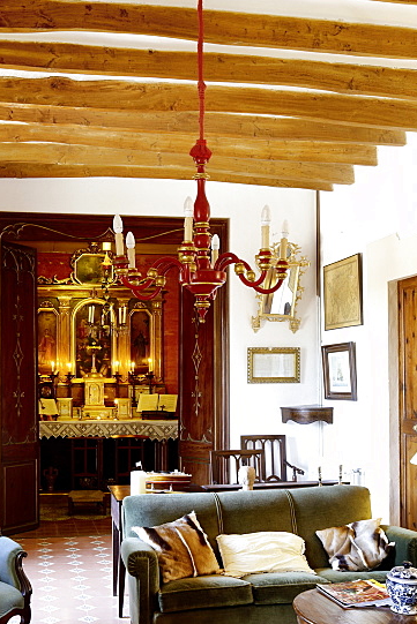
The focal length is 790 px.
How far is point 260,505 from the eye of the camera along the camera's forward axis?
17.6 ft

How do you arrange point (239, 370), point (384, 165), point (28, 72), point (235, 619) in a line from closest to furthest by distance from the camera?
point (235, 619) < point (28, 72) < point (384, 165) < point (239, 370)

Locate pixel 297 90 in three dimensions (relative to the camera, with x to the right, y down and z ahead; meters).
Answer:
(0.68, -1.71, 6.35)

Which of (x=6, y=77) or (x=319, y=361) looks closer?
(x=6, y=77)

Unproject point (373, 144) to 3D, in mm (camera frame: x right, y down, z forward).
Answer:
(1404, -1424, 7029)

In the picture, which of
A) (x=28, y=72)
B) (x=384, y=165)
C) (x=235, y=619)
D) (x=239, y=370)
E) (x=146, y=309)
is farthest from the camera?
(x=146, y=309)

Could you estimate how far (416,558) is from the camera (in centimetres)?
492

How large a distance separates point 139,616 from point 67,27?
3443 mm

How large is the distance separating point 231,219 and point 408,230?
246cm

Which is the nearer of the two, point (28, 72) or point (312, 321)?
point (28, 72)

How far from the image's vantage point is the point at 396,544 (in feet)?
16.6

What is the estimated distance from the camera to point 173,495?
5283 mm

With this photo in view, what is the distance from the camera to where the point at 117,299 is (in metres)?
12.0

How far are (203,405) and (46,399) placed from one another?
3.48m

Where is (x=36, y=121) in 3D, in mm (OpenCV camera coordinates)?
(-1384, -1523, 6389)

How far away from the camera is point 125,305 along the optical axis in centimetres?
1204

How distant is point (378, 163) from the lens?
760cm

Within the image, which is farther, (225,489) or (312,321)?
(312,321)

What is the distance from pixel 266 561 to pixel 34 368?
4.56m

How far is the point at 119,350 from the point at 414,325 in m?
5.98

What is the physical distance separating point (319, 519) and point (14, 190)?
4.87m

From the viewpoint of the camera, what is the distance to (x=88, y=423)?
35.5 ft

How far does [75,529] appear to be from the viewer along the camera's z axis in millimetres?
8802
